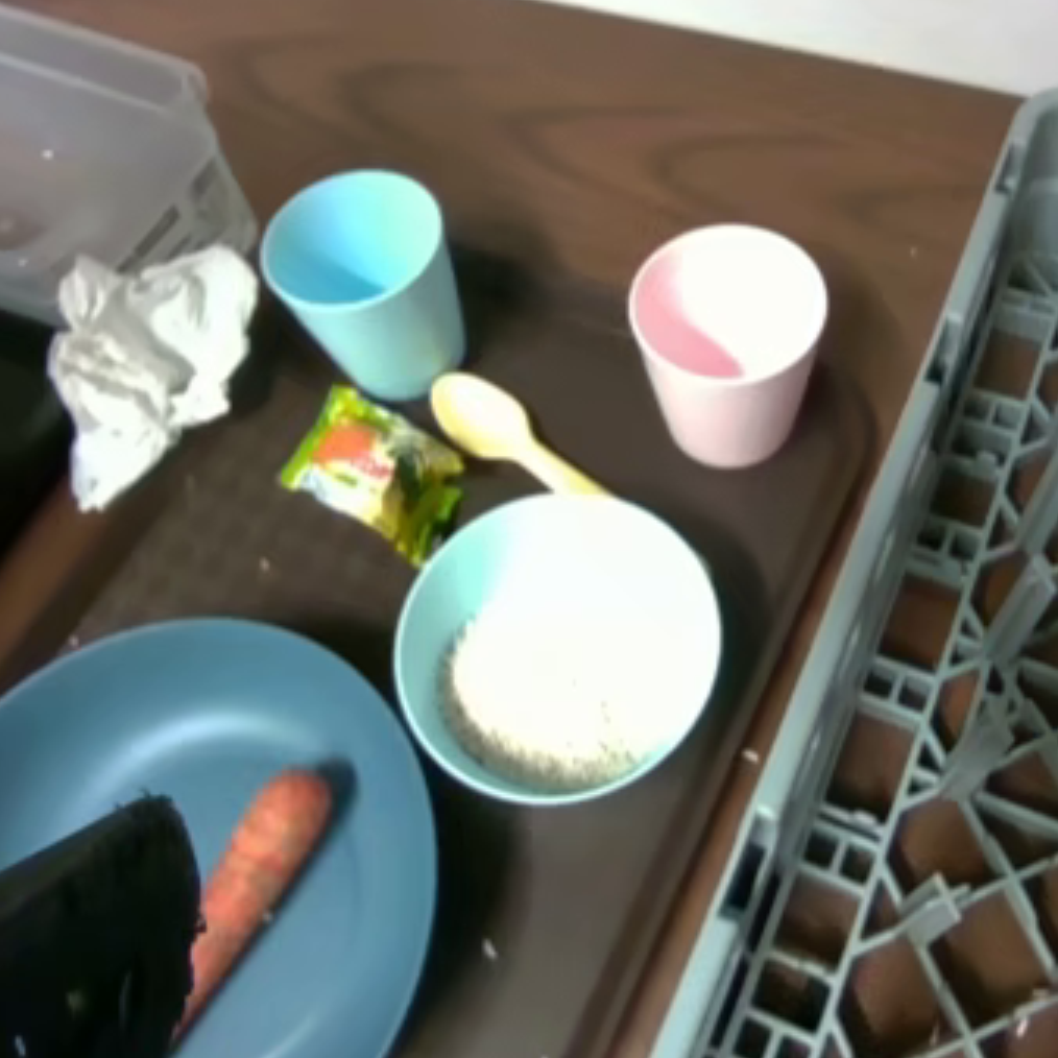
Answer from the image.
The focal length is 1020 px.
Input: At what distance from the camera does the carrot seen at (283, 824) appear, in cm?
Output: 36.8 centimeters
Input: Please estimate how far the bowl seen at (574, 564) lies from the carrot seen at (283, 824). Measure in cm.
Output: 14.5 centimeters
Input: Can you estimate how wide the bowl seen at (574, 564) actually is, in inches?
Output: 4.8 inches
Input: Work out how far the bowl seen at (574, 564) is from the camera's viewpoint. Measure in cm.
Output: 41.4 centimeters
